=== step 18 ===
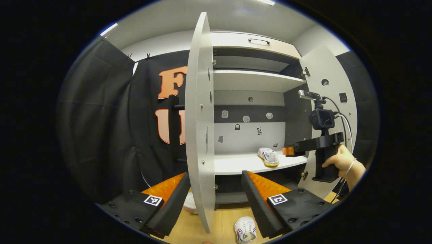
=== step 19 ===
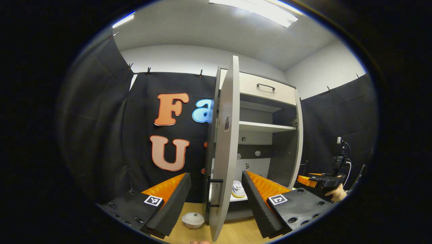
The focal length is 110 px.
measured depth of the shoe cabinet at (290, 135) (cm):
56.6
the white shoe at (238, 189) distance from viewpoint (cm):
44.3
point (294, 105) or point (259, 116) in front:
point (294, 105)
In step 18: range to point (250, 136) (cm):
65.0
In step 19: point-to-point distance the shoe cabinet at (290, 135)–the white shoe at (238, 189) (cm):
48.1
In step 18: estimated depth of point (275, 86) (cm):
49.4
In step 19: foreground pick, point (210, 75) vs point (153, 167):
point (153, 167)
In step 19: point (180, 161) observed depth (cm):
75.8
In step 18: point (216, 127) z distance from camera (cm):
64.2
